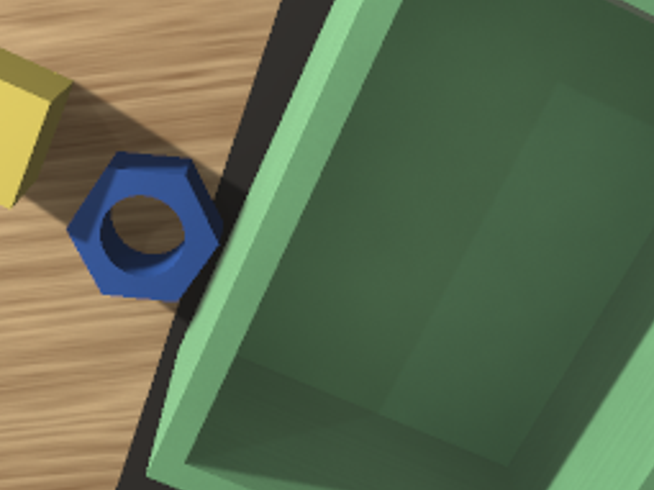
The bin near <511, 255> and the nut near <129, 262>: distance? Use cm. The distance of the bin near <511, 255> from the nut near <129, 262> is about 9.7 cm.
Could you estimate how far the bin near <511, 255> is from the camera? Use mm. The distance between the lens and the bin near <511, 255> is 277 mm.
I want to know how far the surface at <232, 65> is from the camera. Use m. The range from the camera to the surface at <232, 65> is 0.264 m.
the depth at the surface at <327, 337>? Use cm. The surface at <327, 337> sits 28.3 cm from the camera.
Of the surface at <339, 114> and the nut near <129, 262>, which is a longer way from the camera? Between the surface at <339, 114> and the nut near <129, 262>, the object deeper in the scene is the nut near <129, 262>.
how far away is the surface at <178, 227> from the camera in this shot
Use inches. The depth of the surface at <178, 227> is 10.9 in.
